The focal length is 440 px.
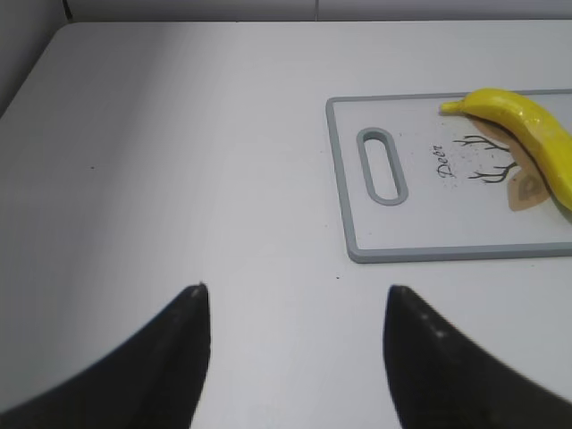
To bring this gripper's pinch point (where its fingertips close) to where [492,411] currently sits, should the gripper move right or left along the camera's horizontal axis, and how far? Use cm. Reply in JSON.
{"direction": "right", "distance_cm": 2.8}

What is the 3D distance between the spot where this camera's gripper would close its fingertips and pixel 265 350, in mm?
234

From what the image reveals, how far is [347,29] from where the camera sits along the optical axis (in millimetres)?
639

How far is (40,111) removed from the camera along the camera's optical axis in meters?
0.52

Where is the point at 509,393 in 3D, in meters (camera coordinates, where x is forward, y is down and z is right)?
(0.071, 0.031, 0.035)

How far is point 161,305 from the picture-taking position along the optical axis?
1.190 feet

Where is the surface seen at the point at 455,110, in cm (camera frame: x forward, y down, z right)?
(50.0, -10.4, 18.9)

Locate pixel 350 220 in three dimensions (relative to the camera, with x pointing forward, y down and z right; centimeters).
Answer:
(41.2, 1.7, 5.9)

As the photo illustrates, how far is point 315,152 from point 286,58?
18.4 cm

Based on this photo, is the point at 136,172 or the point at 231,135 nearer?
the point at 136,172

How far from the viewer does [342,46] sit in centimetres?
61.1

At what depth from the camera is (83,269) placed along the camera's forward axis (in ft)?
1.26

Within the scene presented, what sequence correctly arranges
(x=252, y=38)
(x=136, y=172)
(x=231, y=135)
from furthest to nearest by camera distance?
(x=252, y=38) > (x=231, y=135) > (x=136, y=172)

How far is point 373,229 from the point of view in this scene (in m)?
0.41

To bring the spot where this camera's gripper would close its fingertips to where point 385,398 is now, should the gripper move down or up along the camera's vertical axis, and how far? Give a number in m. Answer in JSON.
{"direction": "down", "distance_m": 0.108}

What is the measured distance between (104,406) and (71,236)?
38.3cm

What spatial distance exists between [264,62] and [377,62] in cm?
15.1

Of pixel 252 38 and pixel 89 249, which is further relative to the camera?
pixel 252 38

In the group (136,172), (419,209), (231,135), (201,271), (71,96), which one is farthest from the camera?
(71,96)

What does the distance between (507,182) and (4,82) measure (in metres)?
0.59

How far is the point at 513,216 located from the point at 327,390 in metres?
0.24

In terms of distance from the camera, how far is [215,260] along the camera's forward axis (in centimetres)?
39.0

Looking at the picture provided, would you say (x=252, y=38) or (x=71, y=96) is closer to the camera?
(x=71, y=96)

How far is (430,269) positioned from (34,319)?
331mm

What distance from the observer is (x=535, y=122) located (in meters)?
0.45

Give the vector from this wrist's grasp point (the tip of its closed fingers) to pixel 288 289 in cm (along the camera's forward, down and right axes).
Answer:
(25.2, 4.2, -0.2)

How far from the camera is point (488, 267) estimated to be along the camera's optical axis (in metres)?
0.39
